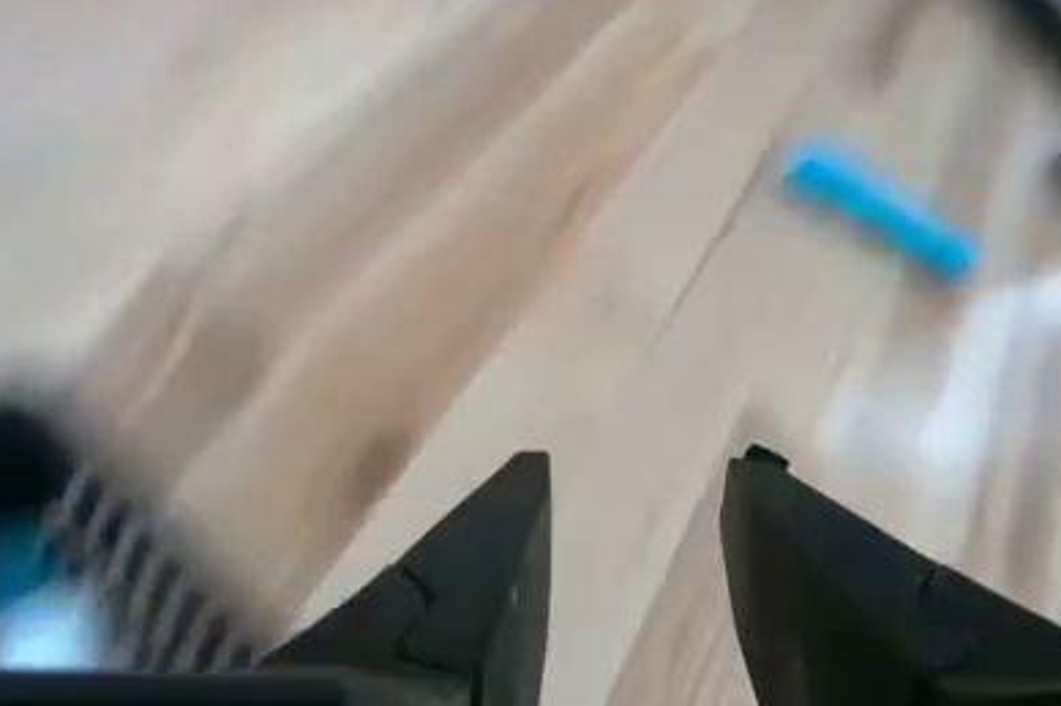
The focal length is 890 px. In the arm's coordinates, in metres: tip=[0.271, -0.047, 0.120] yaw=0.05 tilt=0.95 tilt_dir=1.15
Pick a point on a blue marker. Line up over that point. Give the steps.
Blue marker: pixel (833, 181)
Spot straight below the gripper: (307, 636)
Offset right in the image ≈ 0.217 m
Offset up in the image ≈ 0.218 m
Image right, in the arm's axes = (cos(yaw), sin(yaw)) = (cos(0.05), sin(0.05)) = (0.999, 0.050)
Image up, in the arm's axes = (-sin(yaw), cos(yaw)) = (-0.050, 0.999)
Move = offset right × image right + offset up × image up = 0.217 × (0.999, 0.050) + 0.218 × (-0.050, 0.999) = (0.206, 0.229) m
New position = tip + move = (0.271, -0.047) + (0.206, 0.229) = (0.477, 0.182) m
Distance to move = √(0.206² + 0.229²) = 0.308 m
Lined up to begin with (within 0.02 m)? 0.308 ≥ 0.02, so no
